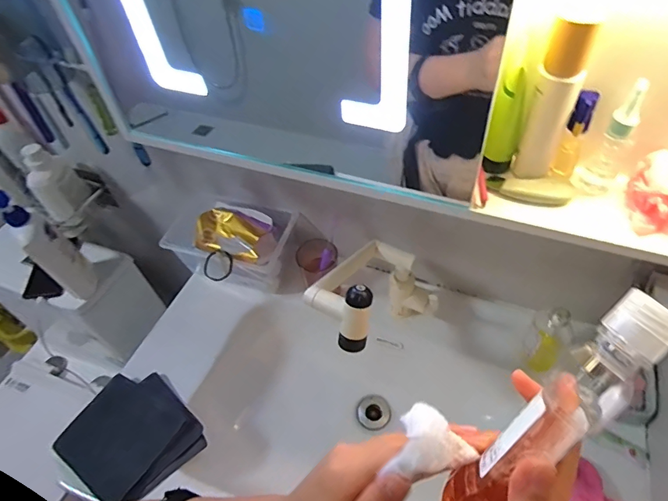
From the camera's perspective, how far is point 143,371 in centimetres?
78.0

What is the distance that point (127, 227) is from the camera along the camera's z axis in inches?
47.92

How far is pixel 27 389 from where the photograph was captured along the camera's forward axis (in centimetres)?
120.2

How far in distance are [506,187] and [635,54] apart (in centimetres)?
17.1

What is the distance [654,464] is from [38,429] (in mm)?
1303

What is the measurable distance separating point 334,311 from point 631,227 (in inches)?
13.28

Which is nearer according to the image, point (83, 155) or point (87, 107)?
point (87, 107)

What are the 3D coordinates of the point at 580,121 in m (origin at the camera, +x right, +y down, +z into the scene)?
(0.245, -0.128, 0.427)

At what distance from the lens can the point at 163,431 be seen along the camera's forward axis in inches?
26.78

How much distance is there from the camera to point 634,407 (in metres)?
0.634

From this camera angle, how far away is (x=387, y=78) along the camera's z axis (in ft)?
1.301

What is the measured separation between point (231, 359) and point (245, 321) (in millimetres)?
72

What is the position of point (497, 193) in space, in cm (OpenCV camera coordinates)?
(18.2, -6.4, 48.3)

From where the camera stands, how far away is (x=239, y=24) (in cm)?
230.1

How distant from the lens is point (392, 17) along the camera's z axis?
13.86 inches

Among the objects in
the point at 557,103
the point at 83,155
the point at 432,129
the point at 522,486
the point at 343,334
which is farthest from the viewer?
the point at 83,155

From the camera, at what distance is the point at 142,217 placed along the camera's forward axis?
121.3cm

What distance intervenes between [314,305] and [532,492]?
360mm

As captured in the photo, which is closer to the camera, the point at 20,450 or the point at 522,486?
the point at 522,486

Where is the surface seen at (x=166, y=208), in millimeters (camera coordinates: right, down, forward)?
(-437, -111, 1213)

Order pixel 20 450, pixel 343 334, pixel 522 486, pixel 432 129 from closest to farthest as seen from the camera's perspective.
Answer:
pixel 522 486 → pixel 343 334 → pixel 432 129 → pixel 20 450

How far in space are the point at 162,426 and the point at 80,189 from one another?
534 millimetres

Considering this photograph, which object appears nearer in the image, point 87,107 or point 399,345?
point 87,107
